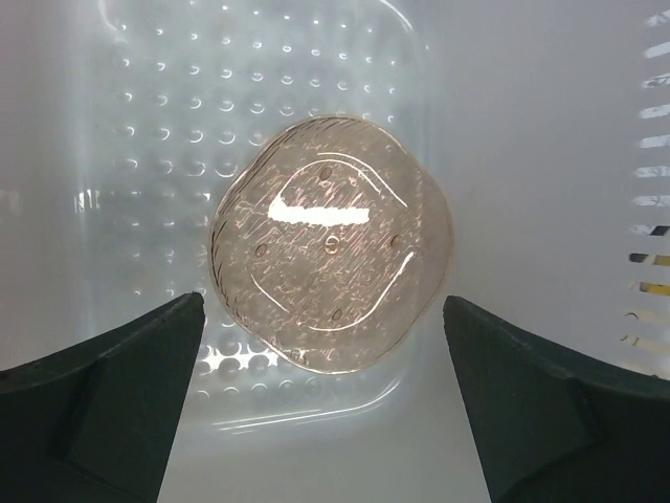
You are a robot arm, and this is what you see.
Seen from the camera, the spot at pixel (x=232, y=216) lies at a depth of 0.244 m.
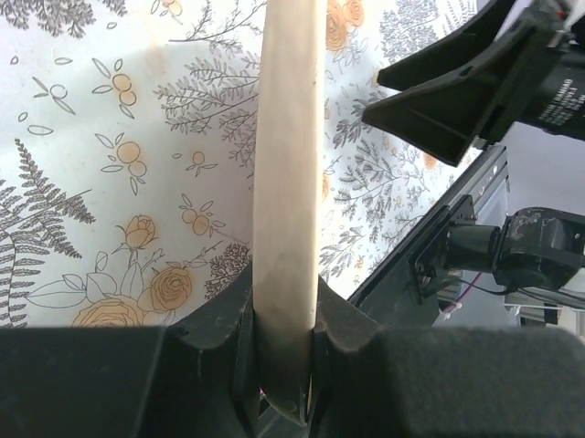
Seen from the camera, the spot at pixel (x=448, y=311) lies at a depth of 0.515 m.
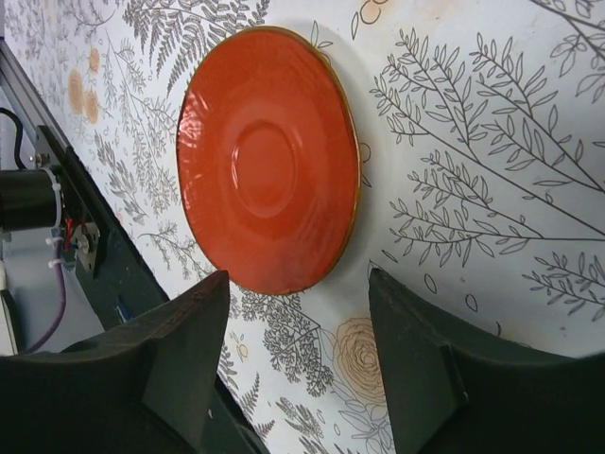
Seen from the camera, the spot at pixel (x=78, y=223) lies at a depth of 0.372 m.
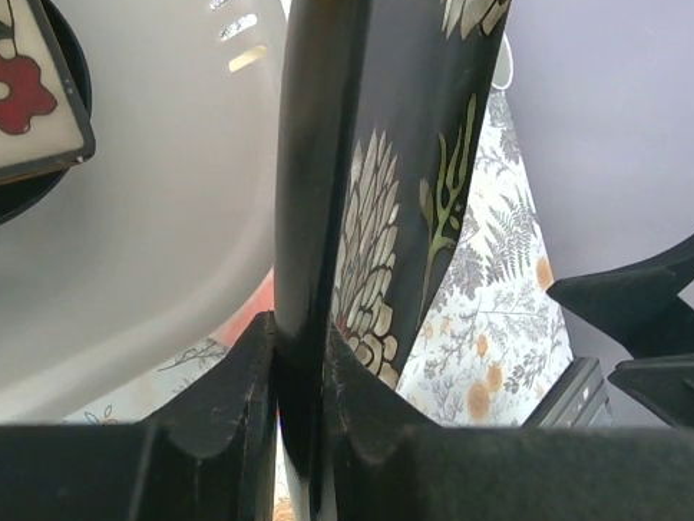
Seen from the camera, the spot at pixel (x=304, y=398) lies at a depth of 0.114 m.
